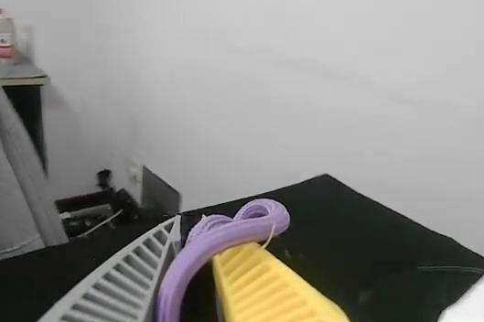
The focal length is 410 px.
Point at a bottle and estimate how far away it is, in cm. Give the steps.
Position in the image: (2, 26)
Edges: (0, 8), (4, 61)
Span in pixels = √((4 - 0)² + (61 - 8)²) = 53 px
Real span ≈ 22.8 cm
Depth = focal length × real span / span in pixels = 410 × 22.8 / 53 = 176.4 cm
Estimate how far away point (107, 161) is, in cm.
213.7
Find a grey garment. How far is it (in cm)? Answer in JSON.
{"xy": [2, 212], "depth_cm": 71.9}
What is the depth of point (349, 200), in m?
0.879
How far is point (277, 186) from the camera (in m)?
1.138
